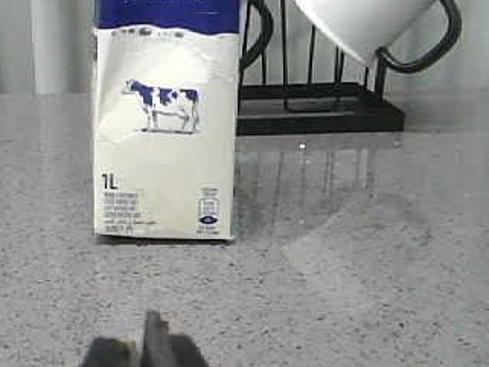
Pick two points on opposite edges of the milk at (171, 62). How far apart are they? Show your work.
Actual size: about 7.2 cm
Opposite edges: (93, 64), (239, 61)
Apparent size = sqrt((239 - 93)^2 + (64 - 61)^2) = 146 px
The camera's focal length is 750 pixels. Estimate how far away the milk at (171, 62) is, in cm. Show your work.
Depth = focal length * actual size / apparent size = 750 * 7.2 / 146 = 37.0 cm
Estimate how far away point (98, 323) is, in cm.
32.7
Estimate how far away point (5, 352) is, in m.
0.307
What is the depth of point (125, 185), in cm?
38.8
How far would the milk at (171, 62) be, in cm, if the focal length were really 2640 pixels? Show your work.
Depth = focal length * actual size / apparent size = 2640 * 7.2 / 146 = 130.2 cm
